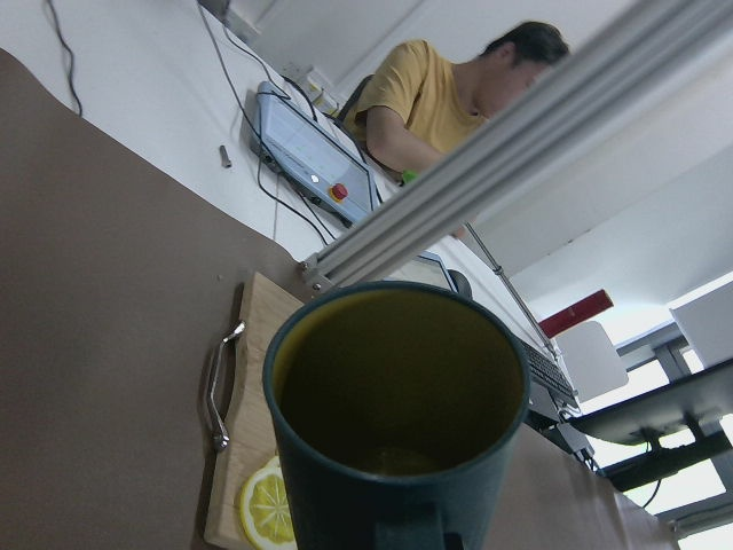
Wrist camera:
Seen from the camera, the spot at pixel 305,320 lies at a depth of 6.8 inches.
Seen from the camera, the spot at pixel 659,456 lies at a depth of 43.2 inches.
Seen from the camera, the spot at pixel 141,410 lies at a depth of 14.0 inches.
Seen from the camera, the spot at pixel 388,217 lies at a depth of 21.1 inches.
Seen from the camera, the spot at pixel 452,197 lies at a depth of 20.2 inches.
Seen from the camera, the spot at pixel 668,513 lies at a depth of 51.5 inches.
